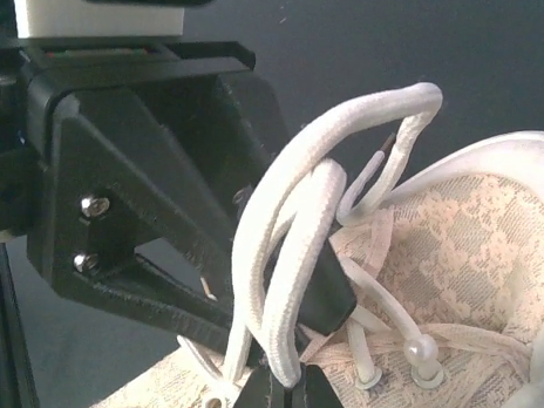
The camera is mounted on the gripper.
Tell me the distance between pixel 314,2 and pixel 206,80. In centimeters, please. About 27.1 cm.
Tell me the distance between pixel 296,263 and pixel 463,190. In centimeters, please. About 10.3 cm.
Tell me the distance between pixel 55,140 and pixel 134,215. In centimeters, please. About 3.0 cm.
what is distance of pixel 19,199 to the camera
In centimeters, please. About 12.3 cm.
